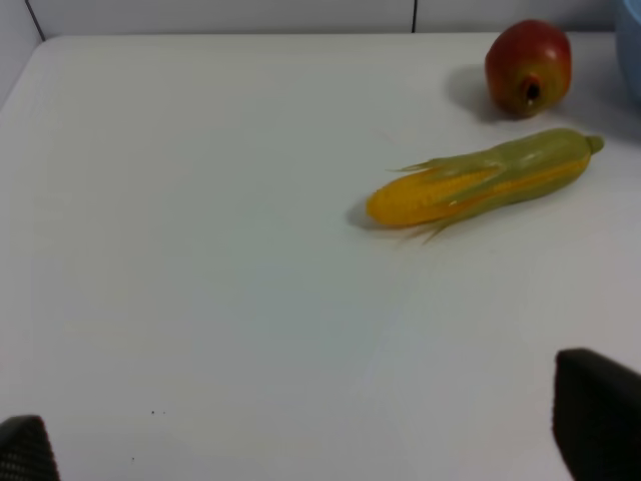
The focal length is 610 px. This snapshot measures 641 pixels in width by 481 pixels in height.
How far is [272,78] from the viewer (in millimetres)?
564

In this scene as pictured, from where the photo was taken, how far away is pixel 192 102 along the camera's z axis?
54.2 cm

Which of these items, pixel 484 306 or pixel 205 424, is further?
pixel 484 306

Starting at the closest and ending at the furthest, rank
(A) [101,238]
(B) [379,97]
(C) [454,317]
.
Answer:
(C) [454,317]
(A) [101,238]
(B) [379,97]

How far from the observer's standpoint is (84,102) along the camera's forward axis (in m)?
0.543

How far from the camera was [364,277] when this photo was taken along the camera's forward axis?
41.2 cm

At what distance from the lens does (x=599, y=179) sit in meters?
0.468

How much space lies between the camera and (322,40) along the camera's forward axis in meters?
0.603

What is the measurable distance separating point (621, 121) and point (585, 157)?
102 millimetres

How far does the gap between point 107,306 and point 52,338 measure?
0.123ft

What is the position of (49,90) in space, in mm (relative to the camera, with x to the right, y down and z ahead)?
(-251, -139, 556)

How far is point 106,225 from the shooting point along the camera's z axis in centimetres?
44.6

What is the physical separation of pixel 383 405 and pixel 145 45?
0.436 metres

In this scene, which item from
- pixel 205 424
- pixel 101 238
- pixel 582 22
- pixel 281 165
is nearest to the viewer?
pixel 205 424

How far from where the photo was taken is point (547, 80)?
471 millimetres

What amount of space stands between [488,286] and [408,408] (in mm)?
106

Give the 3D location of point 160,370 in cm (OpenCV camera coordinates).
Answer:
(-10.0, 7.6, 36.8)

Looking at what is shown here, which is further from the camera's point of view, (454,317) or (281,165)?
(281,165)

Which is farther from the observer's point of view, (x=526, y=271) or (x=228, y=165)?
(x=228, y=165)

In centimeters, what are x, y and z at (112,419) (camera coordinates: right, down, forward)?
(-12.1, 10.0, 34.9)

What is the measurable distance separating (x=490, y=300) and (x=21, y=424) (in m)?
0.330

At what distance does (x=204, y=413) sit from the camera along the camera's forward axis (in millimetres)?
349

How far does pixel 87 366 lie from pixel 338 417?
0.155m
